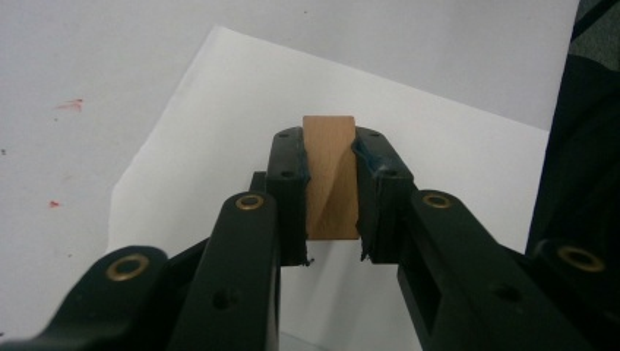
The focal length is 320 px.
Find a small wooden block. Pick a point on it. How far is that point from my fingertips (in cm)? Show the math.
Where the fingertips would meet: pixel (324, 161), depth ~ 10.8 cm
Small wooden block: pixel (329, 176), depth ~ 9.9 cm
Ahead = object depth - fingertip depth = 9.9 - 10.8 = -0.9 cm
Right of the fingertips ~ 0.1 cm
Down from the fingertips ~ 0.5 cm
Straight-line distance = sqrt(ahead**2 + right**2 + down**2) = sqrt((-0.9)**2 + 0.1**2 + 0.5**2) = 1.0 cm
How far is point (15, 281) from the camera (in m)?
0.12
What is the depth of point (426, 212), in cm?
7.3
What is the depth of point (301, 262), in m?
0.09
